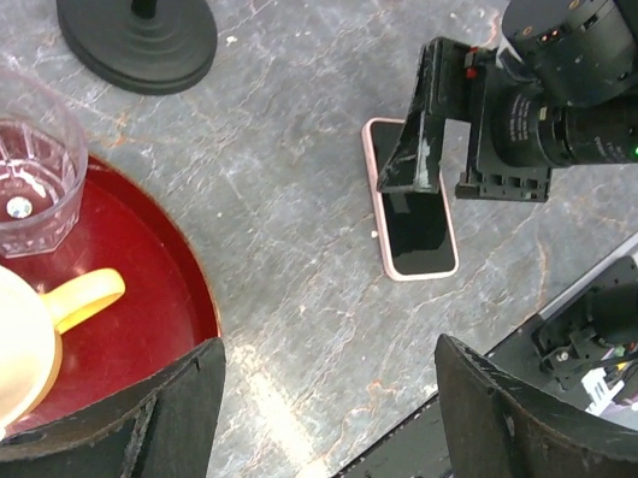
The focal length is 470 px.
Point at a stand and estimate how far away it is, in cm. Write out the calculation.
Position in the image: (148, 47)
Opposite edges: (70, 47), (216, 47)
Span in pixels = 216 − 70 = 146 px
True span ≈ 10.3 cm
Depth = focal length × true span ÷ span in pixels = 470 × 10.3 ÷ 146 = 33.2 cm
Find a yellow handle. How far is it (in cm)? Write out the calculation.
Position in the image: (92, 291)
Opposite edges: (50, 314), (121, 279)
Span in pixels = √((121 − 50)² + (314 − 279)²) = 79 px
True span ≈ 3.6 cm
Depth = focal length × true span ÷ span in pixels = 470 × 3.6 ÷ 79 = 21.4 cm
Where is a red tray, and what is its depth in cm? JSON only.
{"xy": [164, 316], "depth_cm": 32.6}
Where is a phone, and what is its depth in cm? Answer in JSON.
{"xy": [415, 229], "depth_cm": 42.8}
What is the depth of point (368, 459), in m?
0.377
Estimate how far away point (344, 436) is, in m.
0.373
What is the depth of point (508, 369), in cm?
45.5
